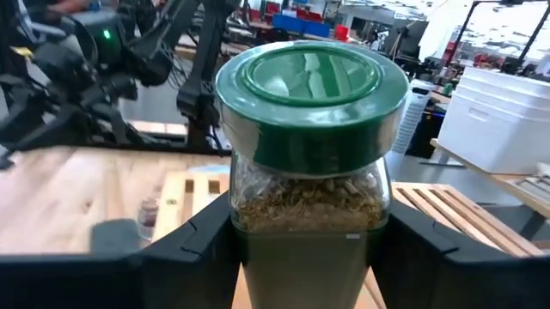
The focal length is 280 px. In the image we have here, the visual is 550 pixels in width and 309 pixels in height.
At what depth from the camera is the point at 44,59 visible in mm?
361

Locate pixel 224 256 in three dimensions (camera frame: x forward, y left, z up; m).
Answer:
(0.075, 0.013, -0.028)

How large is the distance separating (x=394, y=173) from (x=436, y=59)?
6.884 ft

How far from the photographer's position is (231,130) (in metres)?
0.069

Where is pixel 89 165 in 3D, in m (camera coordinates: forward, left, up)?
(0.593, 0.394, -0.025)

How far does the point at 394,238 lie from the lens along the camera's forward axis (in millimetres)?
76

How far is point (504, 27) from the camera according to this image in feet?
10.717

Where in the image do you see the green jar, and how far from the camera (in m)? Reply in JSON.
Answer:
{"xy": [308, 155], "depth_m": 0.063}

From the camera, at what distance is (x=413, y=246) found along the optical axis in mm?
68

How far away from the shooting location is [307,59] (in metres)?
0.083

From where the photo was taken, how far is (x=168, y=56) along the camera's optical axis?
51.8 centimetres

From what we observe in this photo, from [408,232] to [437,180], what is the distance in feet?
11.163

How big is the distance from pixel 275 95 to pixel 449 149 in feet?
4.335

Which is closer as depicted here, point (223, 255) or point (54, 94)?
point (223, 255)

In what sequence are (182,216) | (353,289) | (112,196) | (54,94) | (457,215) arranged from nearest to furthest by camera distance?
(353,289) → (182,216) → (457,215) → (54,94) → (112,196)

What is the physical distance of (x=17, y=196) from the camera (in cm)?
47.0

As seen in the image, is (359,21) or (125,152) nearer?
(125,152)

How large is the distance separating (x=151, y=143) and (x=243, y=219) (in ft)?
2.194
